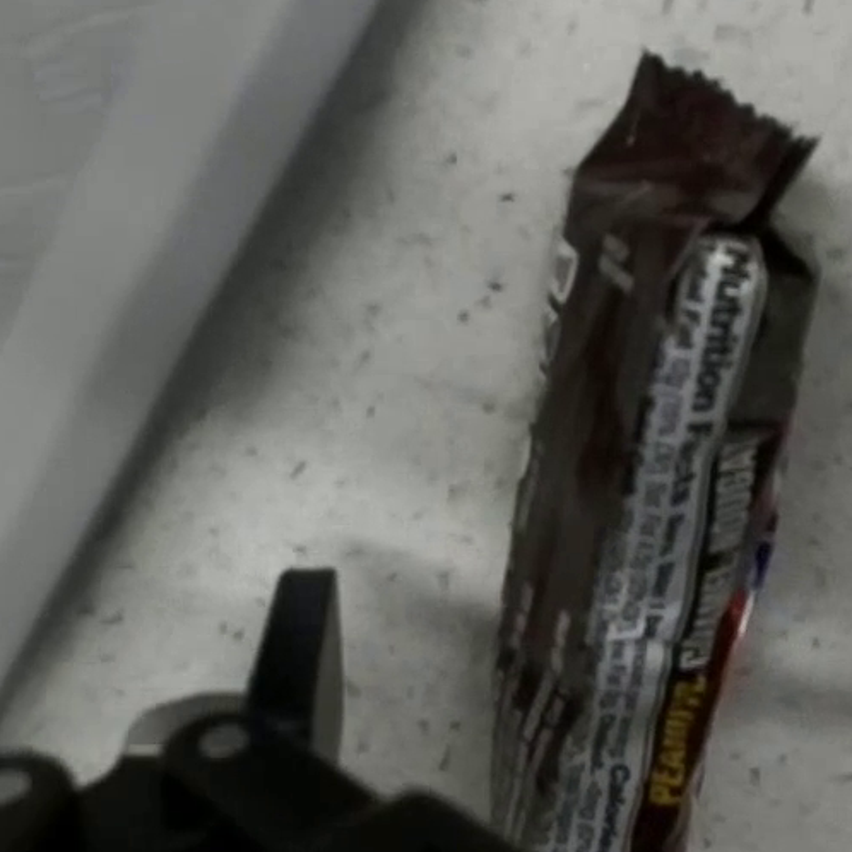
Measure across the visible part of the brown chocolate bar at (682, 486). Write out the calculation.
Actual size ≈ 3.1 cm
Edge pixels: (529, 458), (773, 503)
Size in the image = sqrt((773 - 529)^2 + (503 - 458)^2) = 248 px
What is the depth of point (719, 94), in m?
0.14
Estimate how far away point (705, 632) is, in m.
0.17
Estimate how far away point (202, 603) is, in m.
0.18
